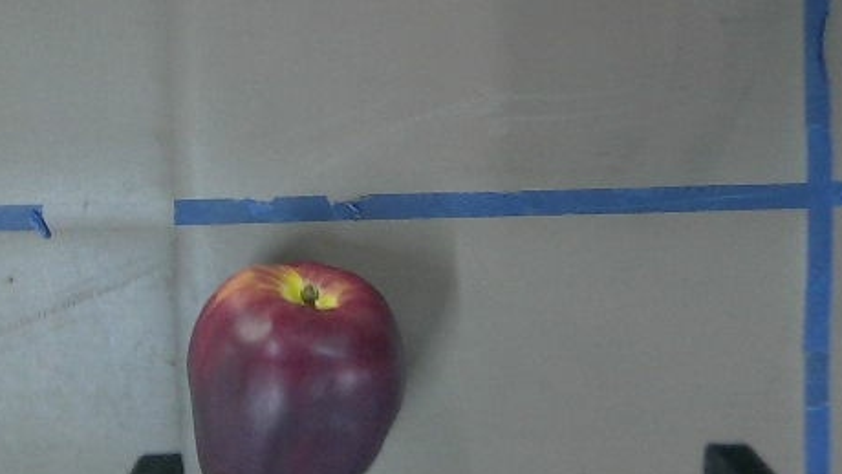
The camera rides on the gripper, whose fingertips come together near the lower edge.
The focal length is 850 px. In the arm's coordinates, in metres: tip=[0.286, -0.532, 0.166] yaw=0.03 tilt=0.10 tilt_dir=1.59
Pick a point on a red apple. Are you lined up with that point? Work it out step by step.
Red apple: at (295, 363)
Going straight down, the gripper lands at: (408, 305)
Error right in the image ≈ -0.039 m
Error up in the image ≈ -0.009 m
Image right, in the arm's axes = (cos(yaw), sin(yaw)) = (cos(0.03), sin(0.03)) = (1.000, 0.030)
Image up, in the arm's axes = (-sin(yaw), cos(yaw)) = (-0.030, 1.000)
Move = error right * image right + error up * image up = -0.039 * (1.000, 0.030) + (-0.009) * (-0.030, 1.000) = (-0.039, -0.010) m
New position = tip + move = (0.286, -0.532) + (-0.039, -0.010) = (0.247, -0.542) m
Distance to move = sqrt((-0.039)^2 + (-0.010)^2) = 0.040 m
Lined up (within 0.02 m)? 0.040 >= 0.02, so no
